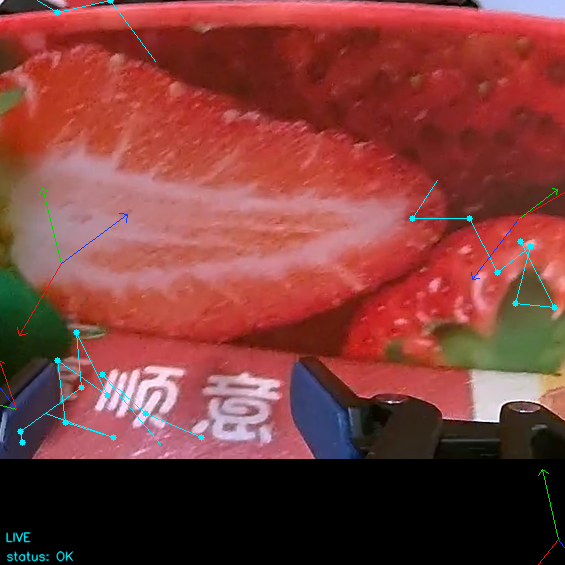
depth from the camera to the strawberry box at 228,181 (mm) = 180
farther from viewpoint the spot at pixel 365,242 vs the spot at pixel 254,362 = spot at pixel 254,362
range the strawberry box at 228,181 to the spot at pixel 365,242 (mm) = 46
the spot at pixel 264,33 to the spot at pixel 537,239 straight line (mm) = 100
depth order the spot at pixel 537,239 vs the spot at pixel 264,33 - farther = spot at pixel 537,239
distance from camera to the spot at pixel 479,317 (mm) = 196
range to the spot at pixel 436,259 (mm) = 184
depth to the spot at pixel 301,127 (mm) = 165
